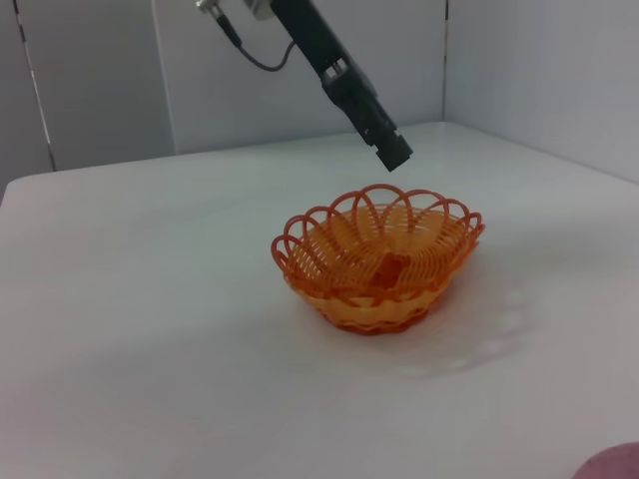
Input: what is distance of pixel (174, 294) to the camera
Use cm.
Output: Roughly 42 cm.
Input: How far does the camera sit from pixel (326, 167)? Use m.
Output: That's 0.70 m.
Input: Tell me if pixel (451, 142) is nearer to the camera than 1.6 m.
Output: yes
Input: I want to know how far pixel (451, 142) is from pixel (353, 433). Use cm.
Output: The distance is about 56 cm.
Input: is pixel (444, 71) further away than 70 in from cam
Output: no
